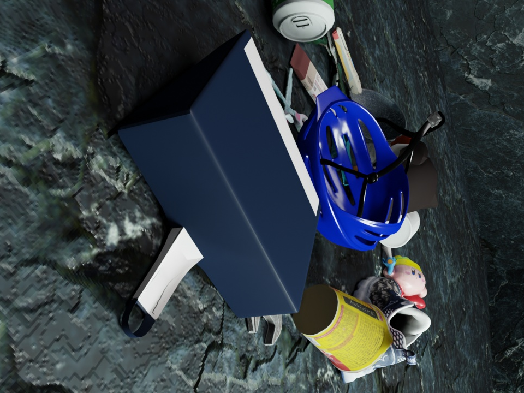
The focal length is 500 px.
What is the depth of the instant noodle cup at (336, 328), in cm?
66.2
